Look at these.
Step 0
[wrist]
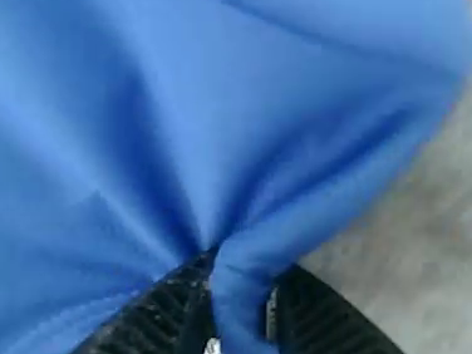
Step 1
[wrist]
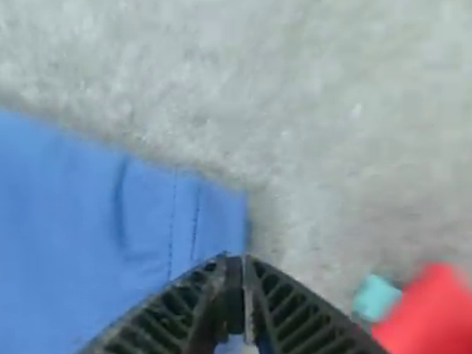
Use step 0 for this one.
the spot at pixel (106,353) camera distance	96 millimetres.
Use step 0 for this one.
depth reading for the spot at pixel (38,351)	137 millimetres.
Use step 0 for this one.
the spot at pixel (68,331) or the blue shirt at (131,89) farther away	The spot at pixel (68,331).
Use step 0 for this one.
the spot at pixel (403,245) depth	113 millimetres.
